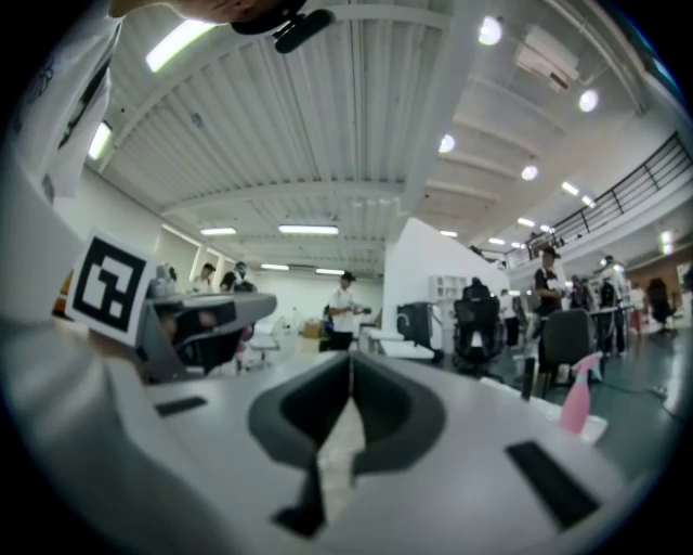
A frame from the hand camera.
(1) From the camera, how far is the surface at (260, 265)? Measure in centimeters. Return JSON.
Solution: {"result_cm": 589.9}
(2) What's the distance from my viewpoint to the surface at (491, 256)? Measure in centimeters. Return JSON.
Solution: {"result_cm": 638.4}
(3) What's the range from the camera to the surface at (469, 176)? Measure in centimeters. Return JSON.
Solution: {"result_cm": 506.5}
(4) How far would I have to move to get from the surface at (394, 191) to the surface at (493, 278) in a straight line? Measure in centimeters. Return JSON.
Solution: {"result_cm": 487.5}
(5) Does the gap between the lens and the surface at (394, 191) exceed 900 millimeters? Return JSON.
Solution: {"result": true}
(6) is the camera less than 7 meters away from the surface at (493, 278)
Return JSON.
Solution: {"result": true}
